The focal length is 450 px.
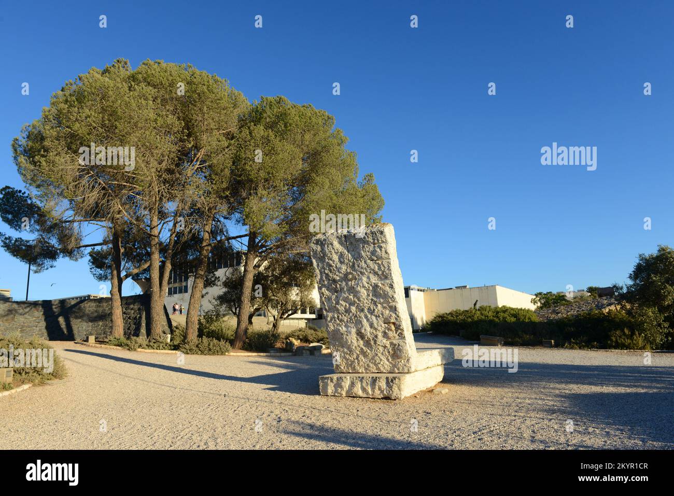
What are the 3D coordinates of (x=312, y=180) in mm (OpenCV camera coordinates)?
(-878, -2473, 16250)

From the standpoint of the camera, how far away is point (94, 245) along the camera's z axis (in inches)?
714

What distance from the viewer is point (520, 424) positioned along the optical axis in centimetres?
472

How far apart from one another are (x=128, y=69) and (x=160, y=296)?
9124mm

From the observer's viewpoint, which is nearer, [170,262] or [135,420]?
[135,420]

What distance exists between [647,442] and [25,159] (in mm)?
18215

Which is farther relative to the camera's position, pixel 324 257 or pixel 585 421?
pixel 324 257

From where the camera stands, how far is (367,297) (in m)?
6.66

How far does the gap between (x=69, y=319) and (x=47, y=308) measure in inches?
47.4

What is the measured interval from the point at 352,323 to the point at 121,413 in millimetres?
3364

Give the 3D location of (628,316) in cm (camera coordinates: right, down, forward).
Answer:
(1043, 245, 1598)

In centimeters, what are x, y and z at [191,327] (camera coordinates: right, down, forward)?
(-499, 274, 1531)

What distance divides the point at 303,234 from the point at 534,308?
31.2 m

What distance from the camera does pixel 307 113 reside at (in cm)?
1652

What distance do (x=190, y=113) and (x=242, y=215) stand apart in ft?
13.0

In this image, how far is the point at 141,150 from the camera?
47.2ft

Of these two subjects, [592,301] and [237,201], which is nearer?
[237,201]

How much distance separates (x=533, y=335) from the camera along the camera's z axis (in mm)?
17406

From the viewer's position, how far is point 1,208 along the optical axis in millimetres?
18109

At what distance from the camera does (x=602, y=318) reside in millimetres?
16703

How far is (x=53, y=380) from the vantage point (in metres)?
8.52
